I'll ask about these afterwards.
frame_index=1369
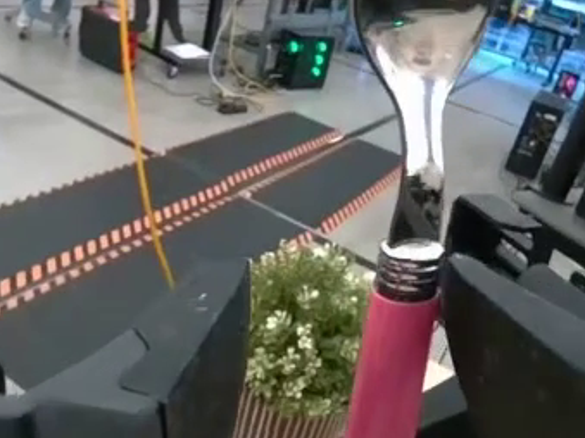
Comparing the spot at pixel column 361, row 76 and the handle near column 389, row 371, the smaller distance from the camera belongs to the handle near column 389, row 371.
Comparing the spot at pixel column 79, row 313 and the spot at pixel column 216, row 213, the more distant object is the spot at pixel column 216, row 213.
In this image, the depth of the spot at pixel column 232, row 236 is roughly 2.4 meters.
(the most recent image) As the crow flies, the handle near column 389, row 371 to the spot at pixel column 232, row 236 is 2.3 meters.
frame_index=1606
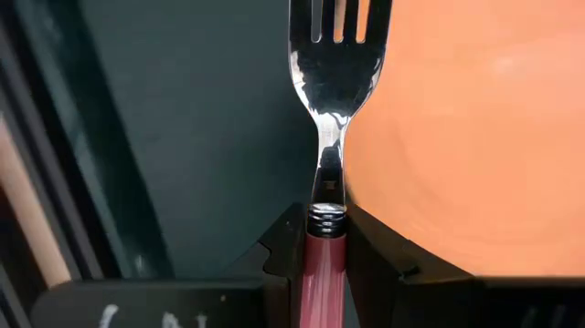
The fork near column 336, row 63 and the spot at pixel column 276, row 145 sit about 0.1 meters from each other.
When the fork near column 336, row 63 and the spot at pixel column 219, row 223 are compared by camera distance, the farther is the spot at pixel column 219, row 223.
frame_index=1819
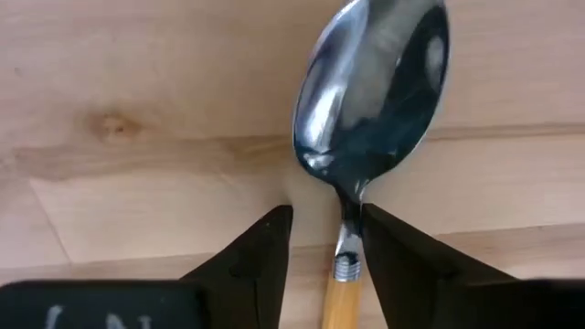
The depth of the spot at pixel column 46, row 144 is 0.1 meters.
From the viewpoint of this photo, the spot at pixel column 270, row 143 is 0.1 meters away.
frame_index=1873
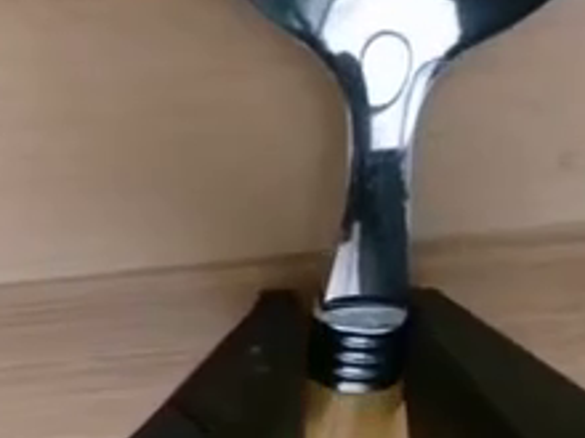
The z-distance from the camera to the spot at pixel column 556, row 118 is 0.1 meters.
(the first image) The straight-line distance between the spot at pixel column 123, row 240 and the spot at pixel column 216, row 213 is 0.5 meters.
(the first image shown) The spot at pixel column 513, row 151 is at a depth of 3.9 meters.
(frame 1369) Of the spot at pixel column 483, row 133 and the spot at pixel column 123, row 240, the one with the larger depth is the spot at pixel column 483, row 133.
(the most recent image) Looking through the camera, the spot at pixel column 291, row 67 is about 0.1 meters away.
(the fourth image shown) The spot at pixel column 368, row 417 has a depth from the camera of 0.1 meters.
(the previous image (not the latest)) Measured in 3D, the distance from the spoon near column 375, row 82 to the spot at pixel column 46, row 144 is 0.1 meters.
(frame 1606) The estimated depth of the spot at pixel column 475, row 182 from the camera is 0.2 meters.
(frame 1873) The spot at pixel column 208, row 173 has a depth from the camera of 0.1 meters.
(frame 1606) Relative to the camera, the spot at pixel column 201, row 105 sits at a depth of 0.2 meters.
